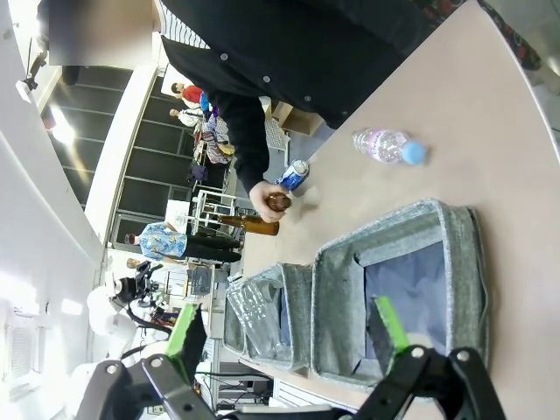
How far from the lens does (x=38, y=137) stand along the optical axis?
239.8 cm

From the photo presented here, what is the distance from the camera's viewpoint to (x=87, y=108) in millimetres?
5363

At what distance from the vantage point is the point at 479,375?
7.7 cm

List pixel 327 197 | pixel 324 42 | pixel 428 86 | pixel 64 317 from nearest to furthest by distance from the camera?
pixel 428 86 < pixel 324 42 < pixel 327 197 < pixel 64 317

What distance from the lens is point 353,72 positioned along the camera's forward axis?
60.4 cm

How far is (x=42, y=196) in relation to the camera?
2661mm

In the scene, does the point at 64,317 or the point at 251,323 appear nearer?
the point at 251,323

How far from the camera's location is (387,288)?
466 millimetres

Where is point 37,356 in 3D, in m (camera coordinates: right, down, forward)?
(-2.598, 1.499, 2.393)

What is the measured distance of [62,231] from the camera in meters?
3.317

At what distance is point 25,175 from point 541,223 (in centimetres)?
336.1

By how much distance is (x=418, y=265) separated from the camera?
411 millimetres

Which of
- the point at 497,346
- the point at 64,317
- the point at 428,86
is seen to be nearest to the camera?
the point at 497,346

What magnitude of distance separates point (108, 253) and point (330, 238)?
5847mm

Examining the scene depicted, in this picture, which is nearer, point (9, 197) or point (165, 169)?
point (9, 197)

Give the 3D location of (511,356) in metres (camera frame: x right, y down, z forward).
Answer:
(0.247, 0.151, 0.249)

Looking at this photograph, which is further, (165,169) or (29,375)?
(165,169)

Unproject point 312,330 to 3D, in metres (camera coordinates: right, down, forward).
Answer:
(0.053, 0.190, 0.499)

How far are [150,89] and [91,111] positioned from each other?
1459mm

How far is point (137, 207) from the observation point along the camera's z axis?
19.513 ft

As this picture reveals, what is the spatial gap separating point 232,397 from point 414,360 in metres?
2.797

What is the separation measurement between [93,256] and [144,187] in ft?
6.306

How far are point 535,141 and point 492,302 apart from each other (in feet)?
0.618
